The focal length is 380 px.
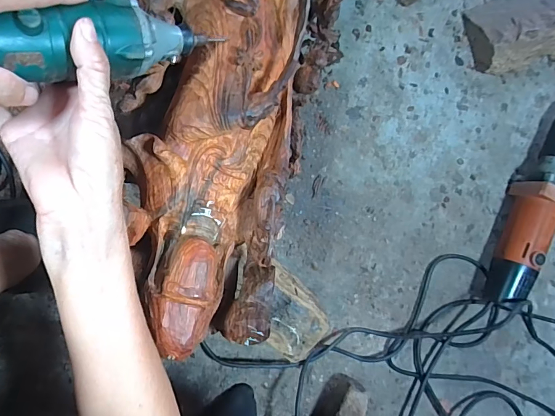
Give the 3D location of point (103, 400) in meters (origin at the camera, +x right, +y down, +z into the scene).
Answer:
(-0.126, 0.139, 0.269)

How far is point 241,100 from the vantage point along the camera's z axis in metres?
0.326

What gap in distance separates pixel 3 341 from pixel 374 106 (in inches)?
24.82

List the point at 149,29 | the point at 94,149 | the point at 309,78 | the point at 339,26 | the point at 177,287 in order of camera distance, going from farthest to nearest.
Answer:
1. the point at 339,26
2. the point at 309,78
3. the point at 177,287
4. the point at 149,29
5. the point at 94,149

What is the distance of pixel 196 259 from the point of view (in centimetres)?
32.6

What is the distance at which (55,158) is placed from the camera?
24.9 cm

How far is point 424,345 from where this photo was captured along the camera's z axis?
25.39 inches

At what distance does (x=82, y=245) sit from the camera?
0.250 meters

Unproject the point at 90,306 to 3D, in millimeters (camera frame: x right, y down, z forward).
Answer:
(-133, 69, 261)

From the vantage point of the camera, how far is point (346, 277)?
2.003ft

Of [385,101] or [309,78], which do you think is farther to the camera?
[385,101]

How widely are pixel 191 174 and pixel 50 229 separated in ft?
0.431

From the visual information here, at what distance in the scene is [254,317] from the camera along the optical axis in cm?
36.0

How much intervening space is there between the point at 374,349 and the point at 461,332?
14.7cm

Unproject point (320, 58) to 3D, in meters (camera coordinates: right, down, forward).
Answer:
(0.046, -0.166, 0.424)

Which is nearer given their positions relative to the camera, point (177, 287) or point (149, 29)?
point (149, 29)

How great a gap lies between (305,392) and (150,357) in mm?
387

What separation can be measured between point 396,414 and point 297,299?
0.318 metres

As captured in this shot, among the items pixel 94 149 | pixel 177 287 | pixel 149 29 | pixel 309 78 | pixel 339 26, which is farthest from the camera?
pixel 339 26

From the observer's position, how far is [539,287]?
698 millimetres

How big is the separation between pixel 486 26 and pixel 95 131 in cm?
63.4

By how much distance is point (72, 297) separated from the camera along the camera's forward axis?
0.256 m

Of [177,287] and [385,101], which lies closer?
[177,287]
